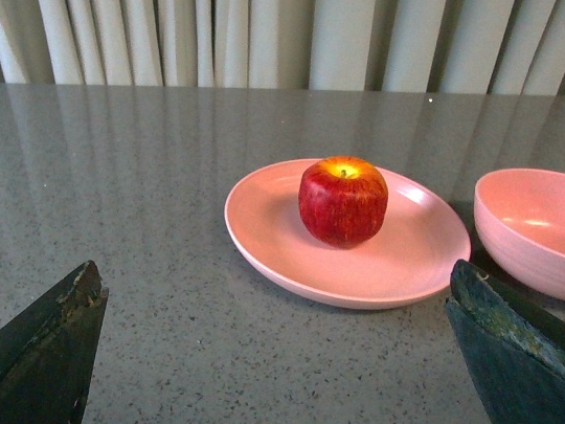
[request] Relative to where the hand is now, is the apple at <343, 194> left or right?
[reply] right
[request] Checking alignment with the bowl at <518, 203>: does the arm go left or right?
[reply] right
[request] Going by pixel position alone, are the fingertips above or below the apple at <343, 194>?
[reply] below
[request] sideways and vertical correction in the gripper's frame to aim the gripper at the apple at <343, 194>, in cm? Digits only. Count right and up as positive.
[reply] 7.5, -9.6
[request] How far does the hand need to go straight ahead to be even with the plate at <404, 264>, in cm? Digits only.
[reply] 17.5
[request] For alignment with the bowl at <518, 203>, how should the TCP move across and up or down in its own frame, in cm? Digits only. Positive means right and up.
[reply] 24.5, -13.2
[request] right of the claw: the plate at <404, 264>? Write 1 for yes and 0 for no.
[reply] 1
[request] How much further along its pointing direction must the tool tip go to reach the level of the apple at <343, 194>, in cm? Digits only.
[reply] 18.6
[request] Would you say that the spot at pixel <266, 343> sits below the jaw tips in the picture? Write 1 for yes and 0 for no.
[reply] 1
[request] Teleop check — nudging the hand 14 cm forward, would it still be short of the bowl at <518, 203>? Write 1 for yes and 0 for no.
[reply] 1
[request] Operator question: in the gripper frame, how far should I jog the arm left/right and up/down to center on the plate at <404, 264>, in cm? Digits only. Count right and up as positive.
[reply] 12.9, -15.5
